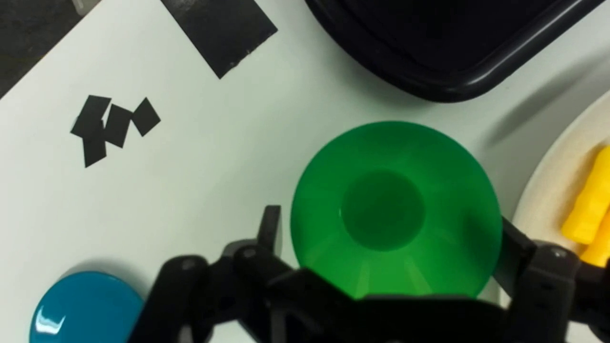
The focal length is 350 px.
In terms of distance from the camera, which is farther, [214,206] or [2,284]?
[2,284]

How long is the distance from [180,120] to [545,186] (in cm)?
21.3

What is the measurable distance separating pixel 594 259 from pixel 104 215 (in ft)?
0.953

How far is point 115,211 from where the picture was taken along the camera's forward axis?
0.239 m

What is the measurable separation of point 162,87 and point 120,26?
0.056 m

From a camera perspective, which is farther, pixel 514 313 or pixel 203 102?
pixel 203 102

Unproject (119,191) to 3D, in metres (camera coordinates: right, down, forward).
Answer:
(-0.128, 0.013, 0.239)

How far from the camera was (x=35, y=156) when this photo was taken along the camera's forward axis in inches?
9.94

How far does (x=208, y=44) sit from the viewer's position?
9.10 inches

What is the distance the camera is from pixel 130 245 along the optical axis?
0.774 feet

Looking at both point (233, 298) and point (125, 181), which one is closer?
point (233, 298)

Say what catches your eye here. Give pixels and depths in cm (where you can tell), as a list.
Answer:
- plate (545, 190): 17.2 cm
- cup (395, 205)

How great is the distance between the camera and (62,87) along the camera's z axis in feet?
0.822

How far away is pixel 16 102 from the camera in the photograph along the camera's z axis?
0.845 ft

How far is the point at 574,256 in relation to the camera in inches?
4.49

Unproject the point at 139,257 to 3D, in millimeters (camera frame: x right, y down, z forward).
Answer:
(-112, 57, 235)

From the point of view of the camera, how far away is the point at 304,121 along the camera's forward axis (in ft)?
0.713
